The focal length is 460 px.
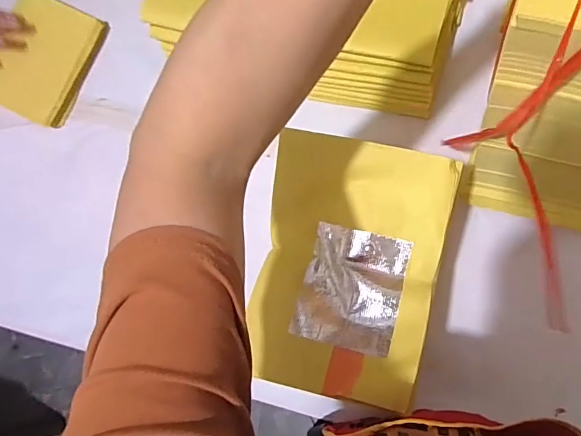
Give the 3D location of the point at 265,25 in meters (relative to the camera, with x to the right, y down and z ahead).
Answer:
(-0.008, -0.083, 0.217)

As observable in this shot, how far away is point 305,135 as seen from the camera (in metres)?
0.423

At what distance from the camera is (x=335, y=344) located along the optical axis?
0.382m

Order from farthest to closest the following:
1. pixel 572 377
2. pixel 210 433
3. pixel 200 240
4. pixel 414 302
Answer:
pixel 572 377 → pixel 414 302 → pixel 200 240 → pixel 210 433

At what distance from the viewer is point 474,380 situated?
0.501 meters

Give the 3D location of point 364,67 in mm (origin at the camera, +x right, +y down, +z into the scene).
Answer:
(89, -165, 529)

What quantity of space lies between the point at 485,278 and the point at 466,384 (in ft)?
0.421

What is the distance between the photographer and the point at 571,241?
497 millimetres

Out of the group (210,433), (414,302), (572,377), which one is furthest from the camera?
(572,377)

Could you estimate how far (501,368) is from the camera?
499 mm

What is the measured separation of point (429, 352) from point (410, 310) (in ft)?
0.528

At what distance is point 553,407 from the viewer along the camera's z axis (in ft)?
1.540

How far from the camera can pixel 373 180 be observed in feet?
1.301

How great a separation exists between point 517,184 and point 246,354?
16.42 inches

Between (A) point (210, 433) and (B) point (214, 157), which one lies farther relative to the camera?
(B) point (214, 157)

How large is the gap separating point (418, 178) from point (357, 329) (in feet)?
0.458

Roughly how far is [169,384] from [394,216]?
0.262 meters

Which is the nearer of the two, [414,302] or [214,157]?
[214,157]

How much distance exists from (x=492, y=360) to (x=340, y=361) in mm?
242

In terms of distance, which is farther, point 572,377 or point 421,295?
point 572,377

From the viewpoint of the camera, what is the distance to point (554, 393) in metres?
0.475

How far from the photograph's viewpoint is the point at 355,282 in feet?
1.328

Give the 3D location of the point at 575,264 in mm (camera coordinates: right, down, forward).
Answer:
(335, 55, 493)
